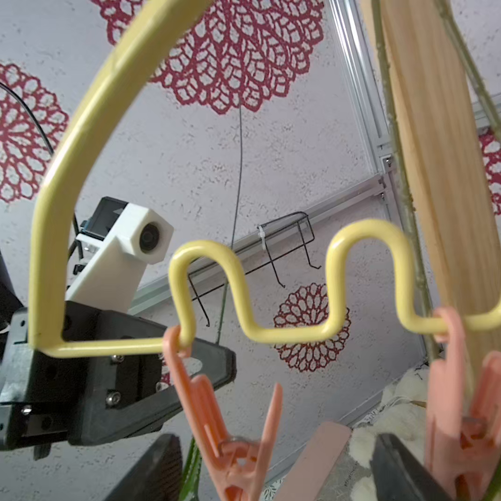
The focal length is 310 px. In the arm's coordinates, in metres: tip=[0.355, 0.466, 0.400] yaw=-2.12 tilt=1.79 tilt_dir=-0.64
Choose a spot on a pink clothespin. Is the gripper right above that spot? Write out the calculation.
Pink clothespin: pixel (465, 442)
Spot straight below the gripper: (278, 453)
Error right in the picture ~ 0.056 m
Error up in the picture ~ 0.011 m
Picture right, in the arm's axes = (cos(yaw), sin(yaw)) = (cos(-2.12), sin(-2.12)) = (-0.522, -0.853)
Picture up, in the arm's axes = (-sin(yaw), cos(yaw)) = (0.853, -0.522)
Move = error right * picture right + error up * picture up = 0.056 * (-0.522, -0.853) + 0.011 * (0.853, -0.522) = (-0.020, -0.054) m
Goal = tip + move = (0.355, 0.466) + (-0.020, -0.054) = (0.335, 0.412) m
Distance to move = sqrt((-0.020)**2 + (-0.054)**2) = 0.058 m
Lined up (within 0.02 m)? 0.058 >= 0.02, so no
